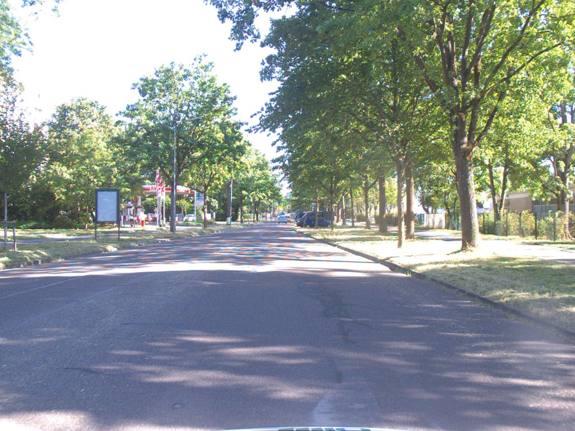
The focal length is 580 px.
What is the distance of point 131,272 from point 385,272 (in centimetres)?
701

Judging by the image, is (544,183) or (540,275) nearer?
(540,275)

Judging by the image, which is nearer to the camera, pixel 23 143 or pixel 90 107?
pixel 23 143

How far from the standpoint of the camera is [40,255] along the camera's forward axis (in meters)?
22.2

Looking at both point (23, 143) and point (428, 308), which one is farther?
point (23, 143)

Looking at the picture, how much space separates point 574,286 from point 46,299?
405 inches

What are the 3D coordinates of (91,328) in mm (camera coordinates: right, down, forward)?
(-2588, 1430, 7715)

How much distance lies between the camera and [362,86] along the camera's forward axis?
23432 millimetres

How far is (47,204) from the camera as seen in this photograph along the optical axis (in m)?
64.7

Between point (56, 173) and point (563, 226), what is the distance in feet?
159

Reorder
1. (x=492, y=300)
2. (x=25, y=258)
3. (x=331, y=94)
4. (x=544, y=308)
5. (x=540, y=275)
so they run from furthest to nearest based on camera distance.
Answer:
1. (x=331, y=94)
2. (x=25, y=258)
3. (x=540, y=275)
4. (x=492, y=300)
5. (x=544, y=308)

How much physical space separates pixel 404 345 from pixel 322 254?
54.8 ft

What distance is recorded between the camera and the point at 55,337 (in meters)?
7.21

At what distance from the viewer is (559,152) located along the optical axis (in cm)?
3161

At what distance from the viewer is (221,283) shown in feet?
42.4

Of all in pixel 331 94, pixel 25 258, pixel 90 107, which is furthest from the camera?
pixel 90 107

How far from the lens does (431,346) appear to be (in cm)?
694

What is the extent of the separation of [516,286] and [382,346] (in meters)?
6.22

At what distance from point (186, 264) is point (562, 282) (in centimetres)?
1051

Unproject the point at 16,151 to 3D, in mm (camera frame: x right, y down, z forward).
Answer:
(-10081, -2277, 21667)

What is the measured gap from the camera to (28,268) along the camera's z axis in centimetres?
1976

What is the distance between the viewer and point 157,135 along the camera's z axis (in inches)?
1861

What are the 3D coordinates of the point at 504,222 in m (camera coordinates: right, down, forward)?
(15.40, 0.51, 41.11)
